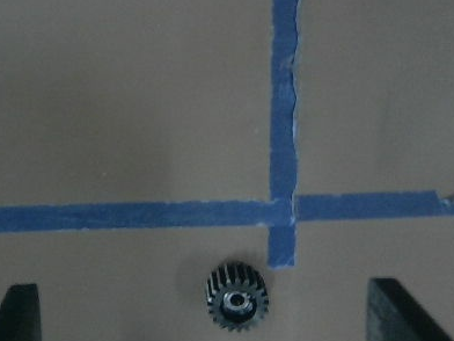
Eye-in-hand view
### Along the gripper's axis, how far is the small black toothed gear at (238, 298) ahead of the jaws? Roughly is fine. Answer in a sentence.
The fingertips would draw level with the small black toothed gear at (238, 298) after a forward move of 3 cm.

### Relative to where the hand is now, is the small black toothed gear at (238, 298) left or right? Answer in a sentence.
Horizontally, the small black toothed gear at (238, 298) is offset from the gripper to the right.

